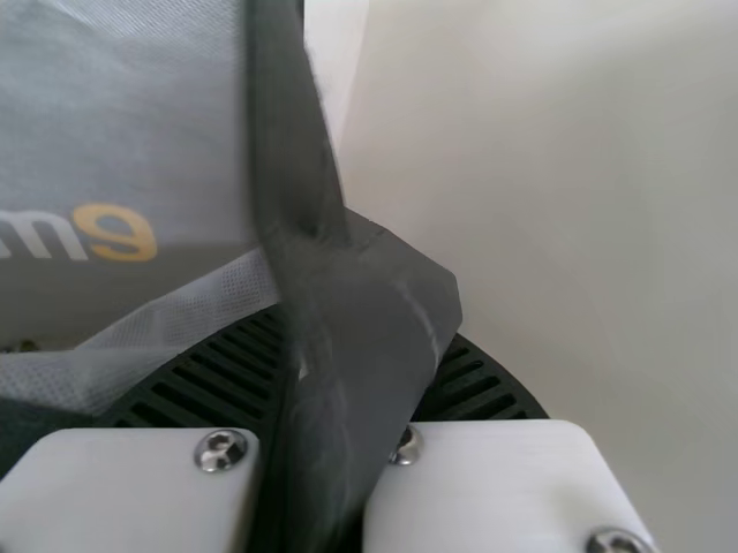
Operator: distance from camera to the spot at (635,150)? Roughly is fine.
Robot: 27 cm
